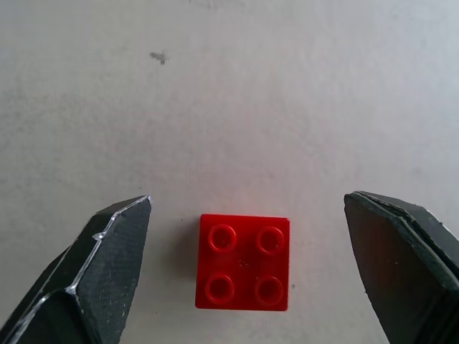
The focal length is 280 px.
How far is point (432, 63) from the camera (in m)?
0.144
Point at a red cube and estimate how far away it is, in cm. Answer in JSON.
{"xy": [244, 250], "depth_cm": 9.8}
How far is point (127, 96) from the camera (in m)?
0.133
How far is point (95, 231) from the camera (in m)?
0.069
